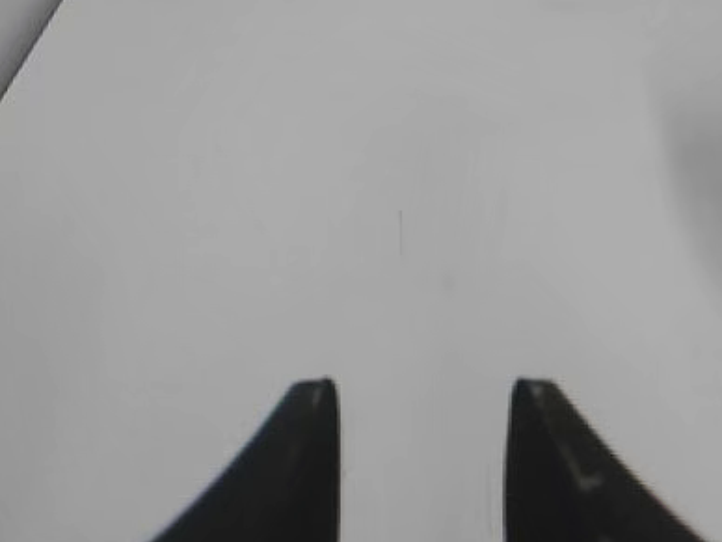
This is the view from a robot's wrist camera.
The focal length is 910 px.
Camera distance of the spot at pixel (440, 265) in centimetres?

46 cm

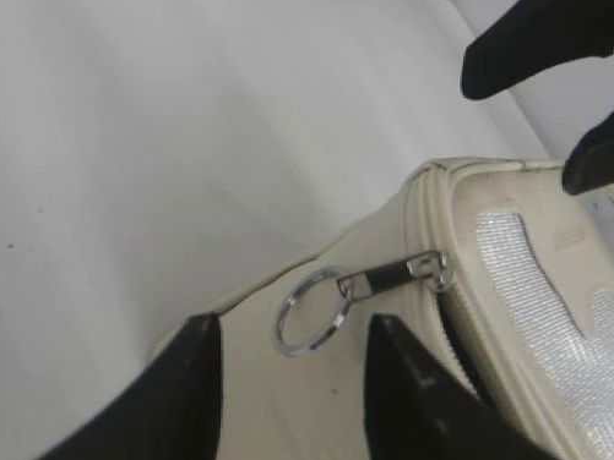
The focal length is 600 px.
Camera distance of the spot at pixel (335, 222) in centimetres?

39 cm

